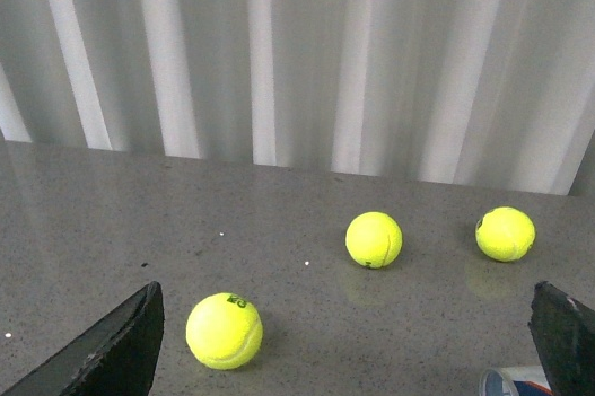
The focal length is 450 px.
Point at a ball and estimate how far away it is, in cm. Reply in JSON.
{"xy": [224, 335], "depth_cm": 37.7}
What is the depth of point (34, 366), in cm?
39.5
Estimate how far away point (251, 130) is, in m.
0.74
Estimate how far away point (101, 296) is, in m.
0.47
